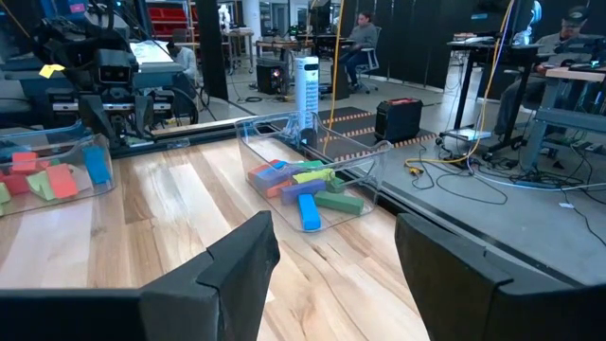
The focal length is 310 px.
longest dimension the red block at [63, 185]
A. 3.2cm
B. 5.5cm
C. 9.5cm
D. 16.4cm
B.
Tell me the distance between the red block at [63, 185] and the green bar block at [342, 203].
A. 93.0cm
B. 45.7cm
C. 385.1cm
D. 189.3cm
B.
